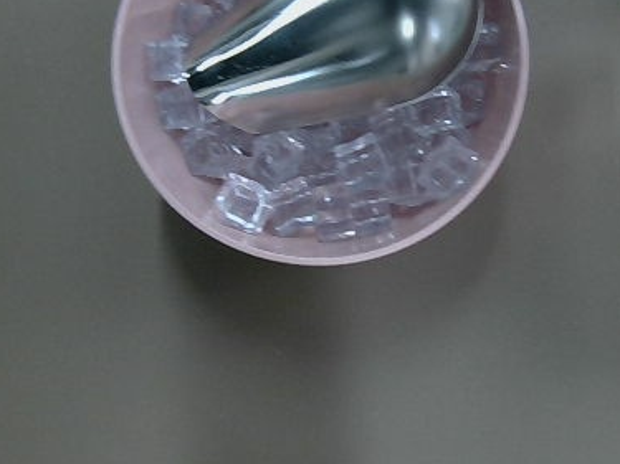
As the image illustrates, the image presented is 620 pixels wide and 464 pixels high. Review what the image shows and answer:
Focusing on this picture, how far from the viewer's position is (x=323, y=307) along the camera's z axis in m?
0.452

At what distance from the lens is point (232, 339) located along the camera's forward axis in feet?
1.497

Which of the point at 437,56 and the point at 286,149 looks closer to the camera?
the point at 437,56

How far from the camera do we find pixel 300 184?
1.329ft

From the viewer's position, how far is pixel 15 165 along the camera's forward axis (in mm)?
481

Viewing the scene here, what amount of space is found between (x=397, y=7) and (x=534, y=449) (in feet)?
0.847

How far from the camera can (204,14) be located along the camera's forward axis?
1.353 feet

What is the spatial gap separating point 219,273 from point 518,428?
19.7cm

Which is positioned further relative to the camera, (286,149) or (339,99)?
(286,149)

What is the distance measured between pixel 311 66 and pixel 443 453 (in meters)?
0.231

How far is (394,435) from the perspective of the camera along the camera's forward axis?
1.444 feet

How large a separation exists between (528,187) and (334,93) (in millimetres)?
143

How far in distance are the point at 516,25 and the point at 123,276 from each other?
267mm

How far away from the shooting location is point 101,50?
1.580 feet

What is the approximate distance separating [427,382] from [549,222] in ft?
0.389

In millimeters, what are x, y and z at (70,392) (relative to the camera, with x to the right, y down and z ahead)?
(-140, 94, 464)

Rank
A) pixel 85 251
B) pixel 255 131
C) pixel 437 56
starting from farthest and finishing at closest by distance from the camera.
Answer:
pixel 85 251 → pixel 255 131 → pixel 437 56

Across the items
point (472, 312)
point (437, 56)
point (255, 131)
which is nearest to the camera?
point (437, 56)

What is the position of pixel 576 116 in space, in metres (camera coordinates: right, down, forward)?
(0.159, -0.069, 0.445)

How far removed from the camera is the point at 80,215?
1.554 ft

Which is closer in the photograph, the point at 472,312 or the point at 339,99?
the point at 339,99

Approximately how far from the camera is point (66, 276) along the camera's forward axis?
0.471m

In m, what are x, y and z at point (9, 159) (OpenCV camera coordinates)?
(-0.181, -0.044, 0.482)
